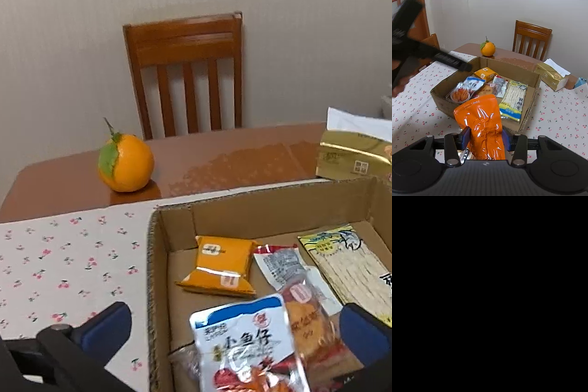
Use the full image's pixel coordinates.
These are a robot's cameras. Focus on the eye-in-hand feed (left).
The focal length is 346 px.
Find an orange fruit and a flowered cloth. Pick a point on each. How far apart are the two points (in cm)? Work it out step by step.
Orange fruit: pixel (125, 164), depth: about 43.1 cm
Flowered cloth: pixel (55, 256), depth: about 37.7 cm
Gap across the image: about 14.0 cm
Depth gap = 43.1 - 37.7 = 5.4 cm
Distance = sqrt(gap across the image^2 + depth gap^2) = sqrt(14.0^2 + 5.4^2) = 15.0 cm
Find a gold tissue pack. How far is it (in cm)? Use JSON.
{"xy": [365, 159], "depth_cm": 43.2}
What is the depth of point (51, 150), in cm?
118.7
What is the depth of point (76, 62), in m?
0.993
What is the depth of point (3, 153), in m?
1.137
